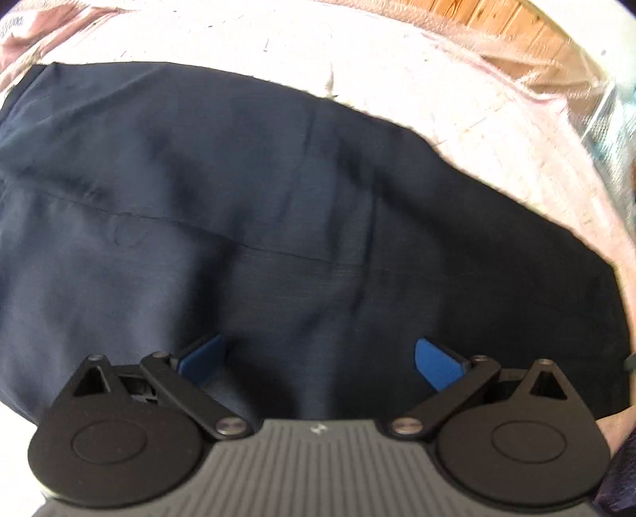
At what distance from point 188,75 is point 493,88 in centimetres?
59.3

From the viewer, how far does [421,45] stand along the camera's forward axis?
17.33 inches

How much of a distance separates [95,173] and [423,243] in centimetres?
28.7

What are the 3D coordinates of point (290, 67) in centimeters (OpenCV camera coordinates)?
(-3.7, -24.7, 30.1)

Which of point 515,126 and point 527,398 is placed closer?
point 527,398

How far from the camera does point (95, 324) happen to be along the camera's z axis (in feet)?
0.490

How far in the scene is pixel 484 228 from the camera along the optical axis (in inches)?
10.45

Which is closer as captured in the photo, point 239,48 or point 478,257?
point 478,257

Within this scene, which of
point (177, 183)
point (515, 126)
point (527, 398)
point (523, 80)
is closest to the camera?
point (527, 398)

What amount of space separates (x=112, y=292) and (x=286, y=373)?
0.128 meters

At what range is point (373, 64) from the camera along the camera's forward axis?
0.355 m

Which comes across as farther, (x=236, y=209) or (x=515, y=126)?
(x=515, y=126)

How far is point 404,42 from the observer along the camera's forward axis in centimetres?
42.6

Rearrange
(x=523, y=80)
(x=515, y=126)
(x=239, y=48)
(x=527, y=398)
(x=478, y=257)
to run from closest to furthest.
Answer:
(x=527, y=398) → (x=478, y=257) → (x=239, y=48) → (x=515, y=126) → (x=523, y=80)

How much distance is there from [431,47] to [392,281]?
21.77 inches

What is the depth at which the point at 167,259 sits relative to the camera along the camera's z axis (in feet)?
0.575

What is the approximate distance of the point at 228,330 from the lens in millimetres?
174

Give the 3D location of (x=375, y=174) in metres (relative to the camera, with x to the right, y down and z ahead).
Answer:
(0.049, -0.083, 0.251)

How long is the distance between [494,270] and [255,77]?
32.1 cm

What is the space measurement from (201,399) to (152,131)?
0.244m

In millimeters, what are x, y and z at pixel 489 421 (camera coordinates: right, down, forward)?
(40, 37, 55)

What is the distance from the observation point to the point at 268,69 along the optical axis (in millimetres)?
291

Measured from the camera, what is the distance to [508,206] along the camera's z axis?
29.6cm
